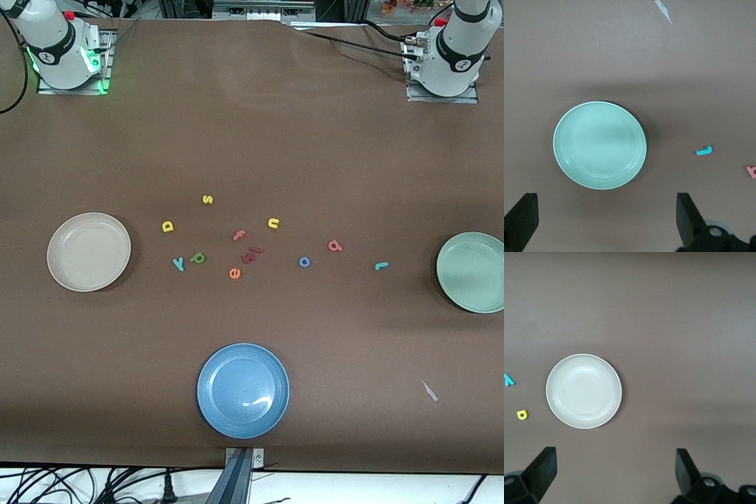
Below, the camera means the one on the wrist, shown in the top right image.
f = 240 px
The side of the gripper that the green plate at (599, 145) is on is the left.
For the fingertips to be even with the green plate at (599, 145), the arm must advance 34.9 centimetres.
